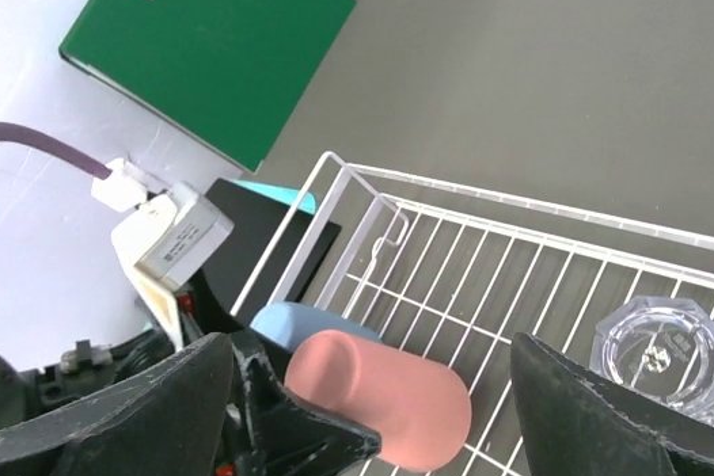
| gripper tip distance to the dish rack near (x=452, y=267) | 0.38 meters |
